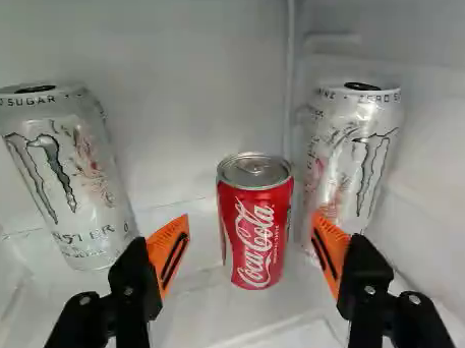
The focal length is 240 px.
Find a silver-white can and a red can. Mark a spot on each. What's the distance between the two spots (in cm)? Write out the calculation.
Silver-white can: at (71, 173), depth ≈ 17.2 cm
Red can: at (269, 228), depth ≈ 16.8 cm
Difference across the image ≈ 14.6 cm
Depth difference = 17.2 - 16.8 = 0.4 cm
Total distance = √(difference across the image² + depth difference²) = √(14.6² + 0.4²) = 14.6 cm
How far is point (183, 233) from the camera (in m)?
0.179
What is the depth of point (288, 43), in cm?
28.3
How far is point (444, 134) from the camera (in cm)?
15.8
